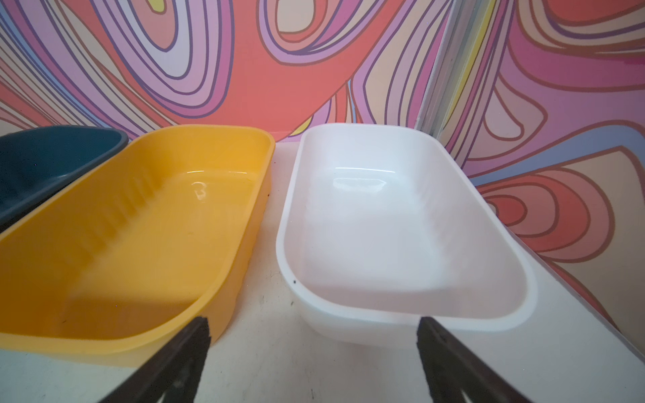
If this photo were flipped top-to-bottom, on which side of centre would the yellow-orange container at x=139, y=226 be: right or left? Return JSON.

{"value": "left"}

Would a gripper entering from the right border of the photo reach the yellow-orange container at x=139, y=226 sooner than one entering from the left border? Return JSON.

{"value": "no"}

